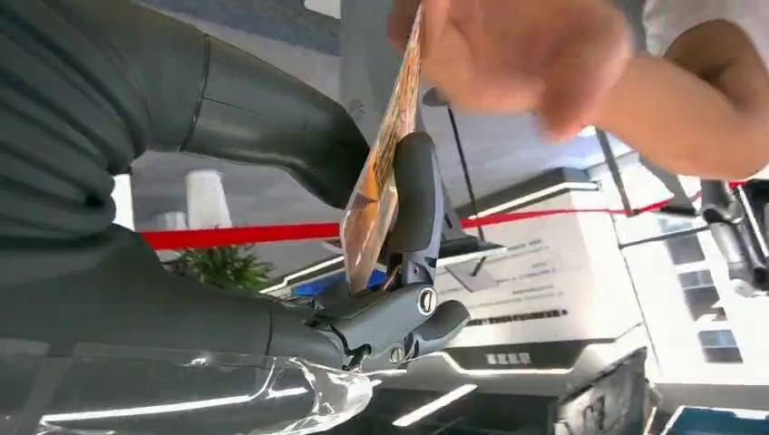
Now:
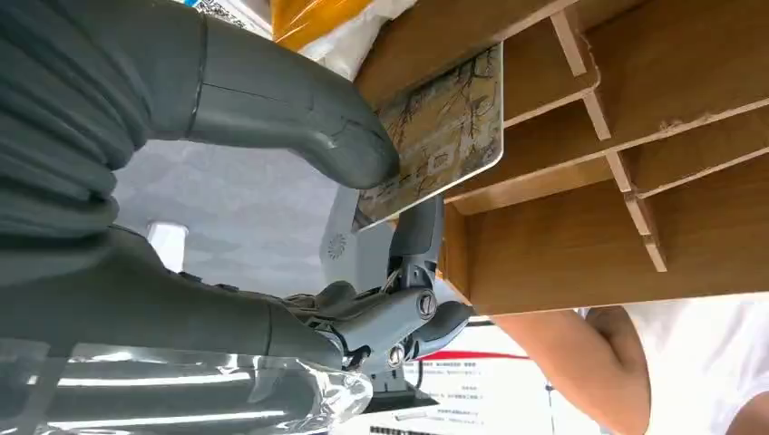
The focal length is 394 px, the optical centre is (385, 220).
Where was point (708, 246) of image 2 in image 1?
out of view
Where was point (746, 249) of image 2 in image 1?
out of view
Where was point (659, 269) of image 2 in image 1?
out of view
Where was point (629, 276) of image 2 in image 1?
out of view
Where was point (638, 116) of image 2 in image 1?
out of view
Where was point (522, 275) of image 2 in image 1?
out of view
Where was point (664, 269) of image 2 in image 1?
out of view
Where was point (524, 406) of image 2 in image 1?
[599, 268]
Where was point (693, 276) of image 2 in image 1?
out of view
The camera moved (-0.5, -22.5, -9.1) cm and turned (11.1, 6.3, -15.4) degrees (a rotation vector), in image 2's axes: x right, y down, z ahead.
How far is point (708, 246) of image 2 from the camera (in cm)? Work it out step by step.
Match in image 1: out of view, so can't triangulate
Depth ≈ 16.5 cm
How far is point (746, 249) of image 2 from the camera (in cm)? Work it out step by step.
Match in image 1: out of view, so can't triangulate
Depth ≈ 15.7 cm
